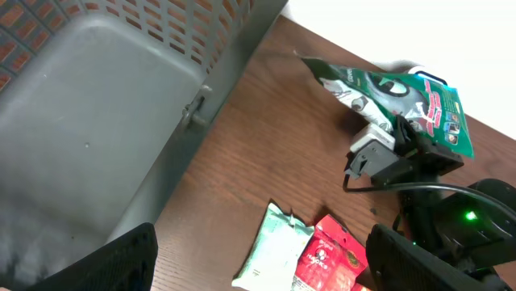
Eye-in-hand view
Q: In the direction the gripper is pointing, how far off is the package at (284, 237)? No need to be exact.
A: about 23 centimeters
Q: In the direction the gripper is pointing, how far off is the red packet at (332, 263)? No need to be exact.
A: about 21 centimeters
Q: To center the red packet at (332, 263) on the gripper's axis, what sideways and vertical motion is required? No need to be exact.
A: right 11 centimeters and down 26 centimeters
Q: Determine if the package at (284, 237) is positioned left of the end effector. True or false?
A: false
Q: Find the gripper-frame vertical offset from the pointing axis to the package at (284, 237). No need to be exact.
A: down 23 centimeters
